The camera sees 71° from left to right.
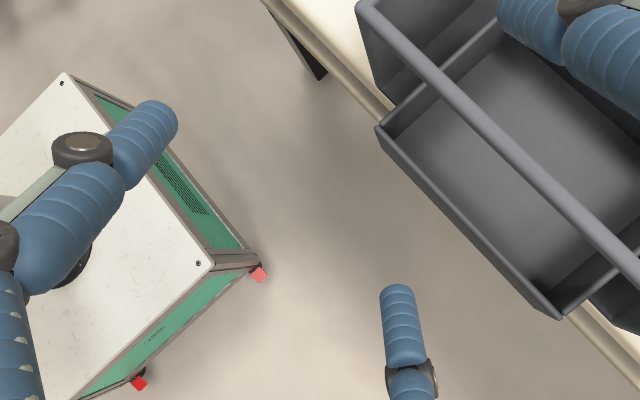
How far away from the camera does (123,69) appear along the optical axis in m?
1.300

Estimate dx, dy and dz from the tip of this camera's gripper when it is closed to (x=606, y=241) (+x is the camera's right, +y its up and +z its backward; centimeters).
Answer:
(10.4, -3.2, -1.6)

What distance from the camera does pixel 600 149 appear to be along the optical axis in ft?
0.882

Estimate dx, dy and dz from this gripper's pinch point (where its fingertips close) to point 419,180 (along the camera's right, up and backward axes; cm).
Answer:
(4.5, -0.4, -9.1)

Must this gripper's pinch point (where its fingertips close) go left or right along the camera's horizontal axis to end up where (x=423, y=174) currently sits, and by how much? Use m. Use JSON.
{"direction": "right", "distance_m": 0.044}

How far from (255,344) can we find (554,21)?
3.680 ft

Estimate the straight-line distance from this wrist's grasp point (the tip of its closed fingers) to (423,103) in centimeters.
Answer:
12.8

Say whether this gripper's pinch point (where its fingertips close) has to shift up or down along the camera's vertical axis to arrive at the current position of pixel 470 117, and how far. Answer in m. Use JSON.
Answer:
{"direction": "up", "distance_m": 0.022}

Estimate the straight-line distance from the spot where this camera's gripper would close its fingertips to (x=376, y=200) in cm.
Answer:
93.9

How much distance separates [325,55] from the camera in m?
0.375

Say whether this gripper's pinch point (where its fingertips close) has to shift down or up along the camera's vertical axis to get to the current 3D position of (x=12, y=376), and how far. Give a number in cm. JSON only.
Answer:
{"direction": "down", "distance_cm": 4.2}

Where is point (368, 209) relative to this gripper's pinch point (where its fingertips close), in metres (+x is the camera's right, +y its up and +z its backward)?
(0.107, -0.038, -0.933)

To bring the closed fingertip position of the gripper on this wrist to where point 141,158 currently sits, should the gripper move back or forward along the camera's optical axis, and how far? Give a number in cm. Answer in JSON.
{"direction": "back", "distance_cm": 3.6}

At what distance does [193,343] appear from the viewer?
1.163 meters

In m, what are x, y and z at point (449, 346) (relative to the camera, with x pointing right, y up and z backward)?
(0.297, -0.336, -1.024)

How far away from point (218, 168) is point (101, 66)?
0.498 m

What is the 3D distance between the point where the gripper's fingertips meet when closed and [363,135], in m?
0.971

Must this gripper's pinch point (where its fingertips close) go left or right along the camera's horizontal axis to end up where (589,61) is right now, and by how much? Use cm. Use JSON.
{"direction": "right", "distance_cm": 4.0}

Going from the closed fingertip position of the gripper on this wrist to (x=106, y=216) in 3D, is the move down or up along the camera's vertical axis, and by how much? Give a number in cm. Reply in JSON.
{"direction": "down", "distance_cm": 1.9}

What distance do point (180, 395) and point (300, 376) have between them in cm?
32.8
